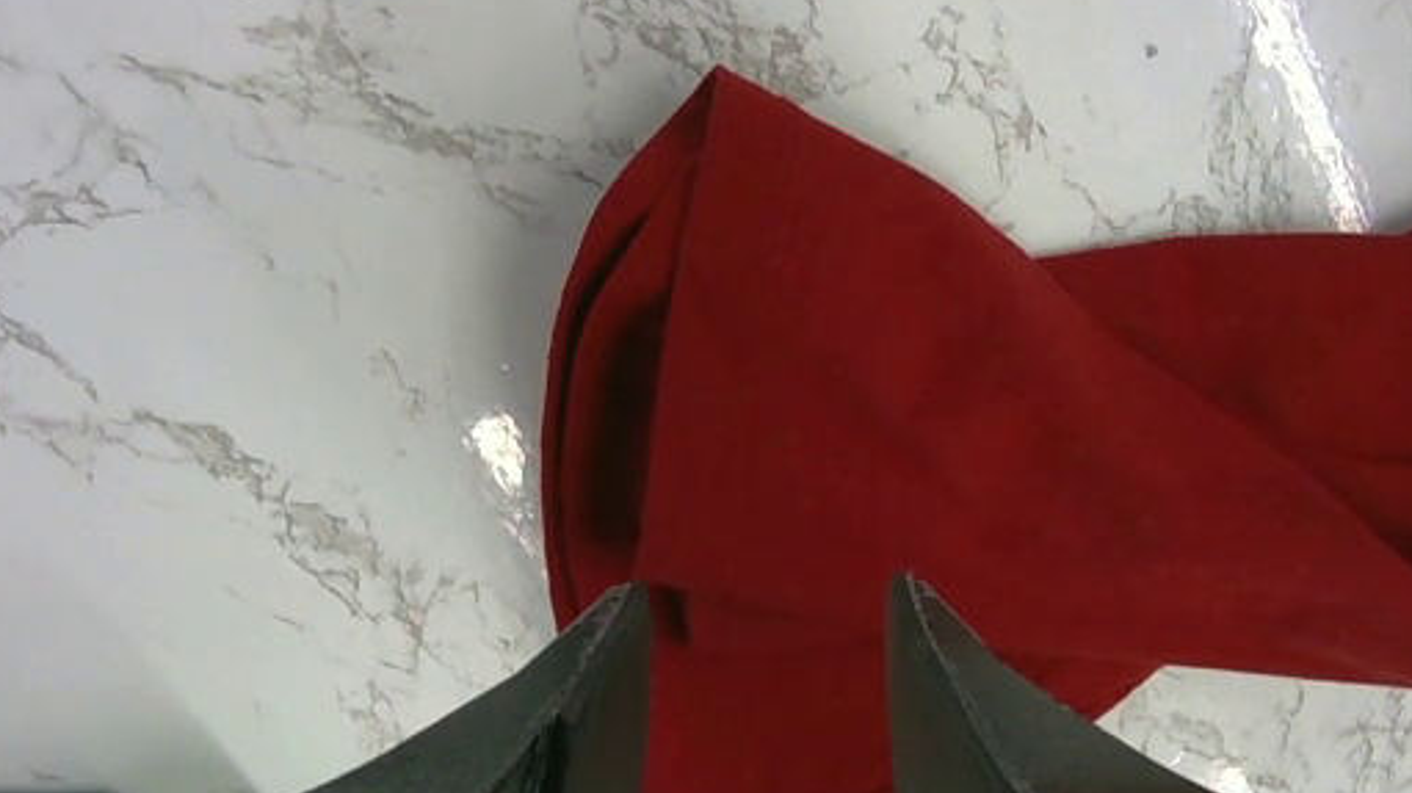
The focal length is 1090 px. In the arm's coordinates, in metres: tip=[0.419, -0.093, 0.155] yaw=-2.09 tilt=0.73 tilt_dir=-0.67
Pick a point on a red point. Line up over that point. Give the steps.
Red point: pixel (761, 308)
Going straight down, the gripper lands at: (707, 479)
Gap right in the picture ≈ 0.013 m
Gap up in the picture ≈ 0.040 m
Picture right, in the arm's axes = (cos(yaw), sin(yaw)) = (cos(-2.09), sin(-2.09)) = (-0.496, -0.868)
Picture up, in the arm's axes = (-sin(yaw), cos(yaw)) = (0.868, -0.496)
Move = gap right * picture right + gap up * picture up = 0.013 * (-0.496, -0.868) + 0.040 * (0.868, -0.496) = (0.028, -0.031) m
Goal = tip + move = (0.419, -0.093) + (0.028, -0.031) = (0.447, -0.124) m
Distance to move = sqrt(0.028^2 + (-0.031)^2) = 0.042 m
Lined up before moving (within 0.02 m)? 0.042 >= 0.02, so no
